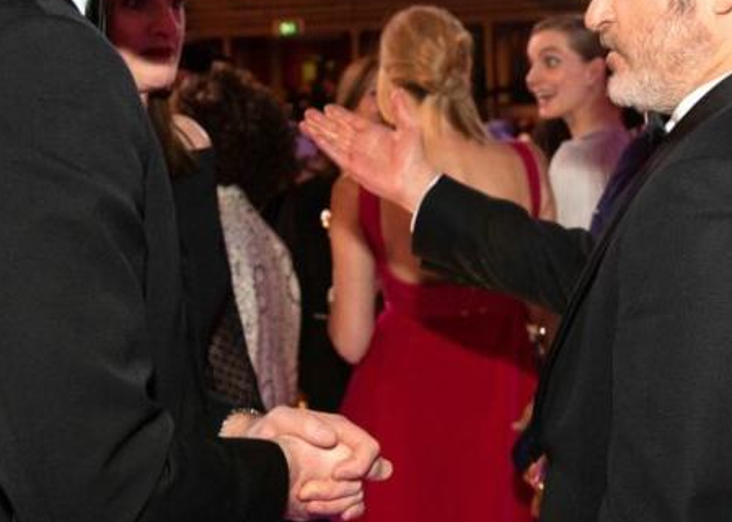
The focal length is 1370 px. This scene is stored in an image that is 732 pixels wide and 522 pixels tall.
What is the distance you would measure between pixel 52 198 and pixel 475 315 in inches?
105

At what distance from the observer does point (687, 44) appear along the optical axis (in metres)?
1.87

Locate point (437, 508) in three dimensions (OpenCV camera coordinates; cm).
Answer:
(19, 65, 364)

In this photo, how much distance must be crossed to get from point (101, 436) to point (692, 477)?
722 mm

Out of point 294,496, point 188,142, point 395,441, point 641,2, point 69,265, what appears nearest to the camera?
point 69,265

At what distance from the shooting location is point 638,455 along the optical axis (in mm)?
1645

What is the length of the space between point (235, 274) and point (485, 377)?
769mm

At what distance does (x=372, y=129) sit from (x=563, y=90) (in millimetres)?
2123

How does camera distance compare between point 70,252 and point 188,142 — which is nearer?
point 70,252

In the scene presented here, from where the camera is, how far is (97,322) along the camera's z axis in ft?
3.97

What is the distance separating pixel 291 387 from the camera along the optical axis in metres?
4.22

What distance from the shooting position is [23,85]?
1222mm

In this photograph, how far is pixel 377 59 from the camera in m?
4.30

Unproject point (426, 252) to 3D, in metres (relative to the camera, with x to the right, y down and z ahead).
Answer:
(0.11, -0.02, 2.46)

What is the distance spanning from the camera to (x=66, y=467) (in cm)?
122

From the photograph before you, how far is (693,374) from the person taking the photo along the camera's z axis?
1600 mm

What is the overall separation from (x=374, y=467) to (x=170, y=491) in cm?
35

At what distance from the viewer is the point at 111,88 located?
1.27m

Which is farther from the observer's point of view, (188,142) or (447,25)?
(447,25)

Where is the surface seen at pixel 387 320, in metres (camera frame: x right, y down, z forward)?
(0.06, 0.17, 3.85)

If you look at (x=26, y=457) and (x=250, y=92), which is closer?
(x=26, y=457)

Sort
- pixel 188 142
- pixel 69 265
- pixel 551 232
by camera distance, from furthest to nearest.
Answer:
pixel 188 142 → pixel 551 232 → pixel 69 265

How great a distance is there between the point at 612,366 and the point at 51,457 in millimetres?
821
